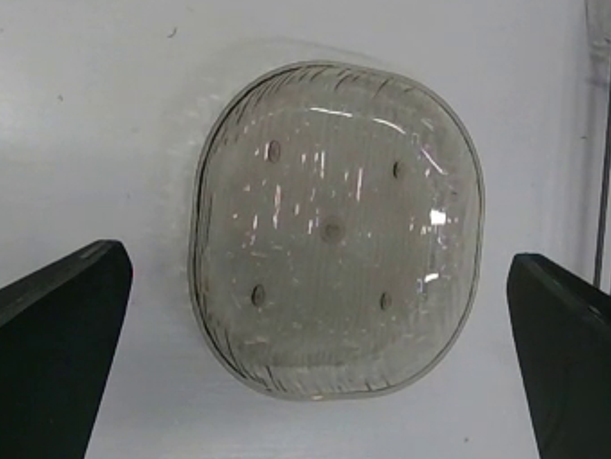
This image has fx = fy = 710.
Q: distance left right from fingers to the beige translucent squarish plate @ x=336, y=229, in m? Reply in plain English.
A: Close to 0.002 m right.
Q: How far is it, along the gripper's heading, from the fingertips to the beige translucent squarish plate @ x=336, y=229, in m? Reply in plain English.
A: Still 0.107 m.
